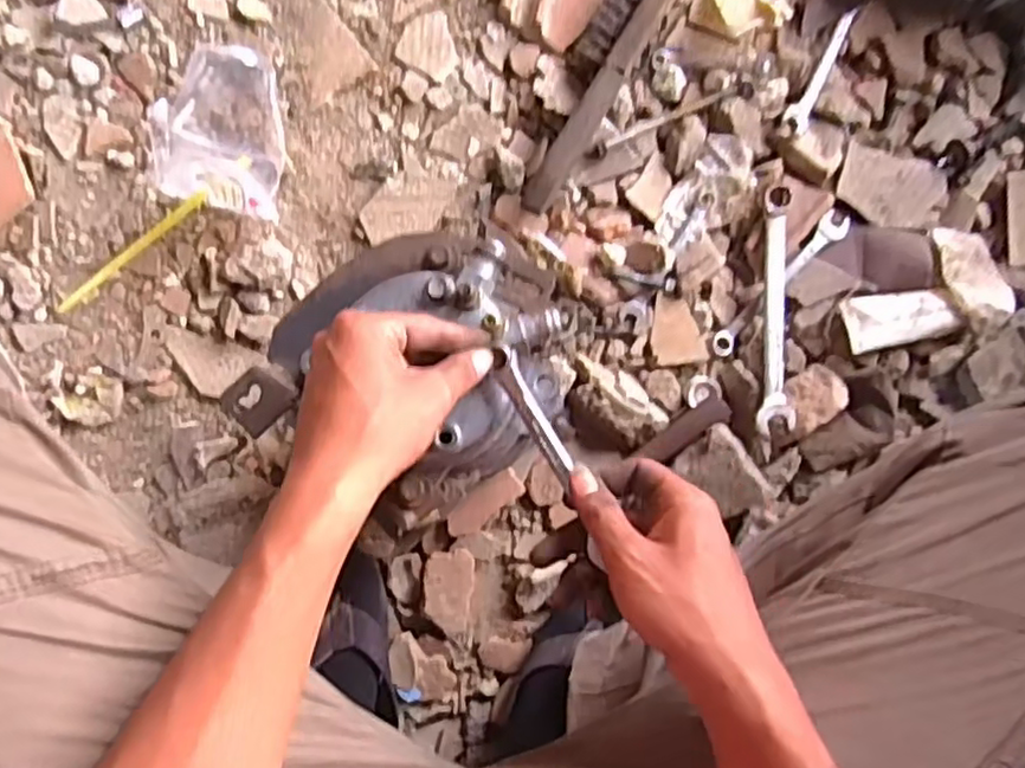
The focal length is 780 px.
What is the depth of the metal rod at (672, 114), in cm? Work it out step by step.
Edge pixels: (595, 151), (752, 86)
Real size across the line of sight ≈ 13.9 cm
Apparent size = √((752 − 595)² + (151 − 86)²) = 170 px
Depth = focal length × real size ÷ apparent size = 780 × 13.9 ÷ 170 = 63.8 cm
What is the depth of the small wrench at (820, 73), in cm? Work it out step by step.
Edge pixels: (846, 12), (788, 135)
Real size across the line of sight ≈ 11.2 cm
Apparent size = √((846 − 788)² + (135 − 12)²) = 136 px
Depth = focal length × real size ÷ apparent size = 780 × 11.2 ÷ 136 = 64.2 cm
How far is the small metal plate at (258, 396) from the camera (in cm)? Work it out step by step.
Edge pixels: (231, 421), (289, 374)
Real size across the line of sight ≈ 4.8 cm
Apparent size = √((289 − 231)² + (421 − 374)²) = 75 px
Depth = focal length × real size ÷ apparent size = 780 × 4.8 ÷ 75 = 49.9 cm
